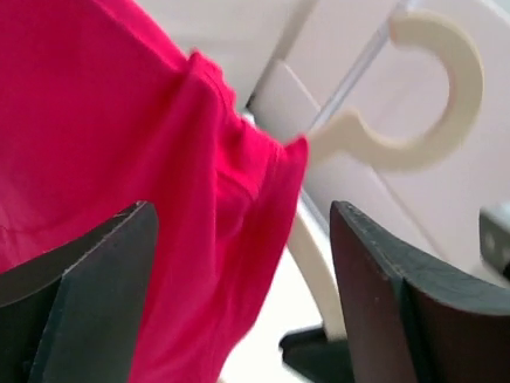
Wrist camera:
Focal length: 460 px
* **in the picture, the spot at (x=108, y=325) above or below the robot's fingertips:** Below
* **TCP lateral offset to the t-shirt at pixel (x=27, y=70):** Left: 10 cm
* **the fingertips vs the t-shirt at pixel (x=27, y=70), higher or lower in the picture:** Lower
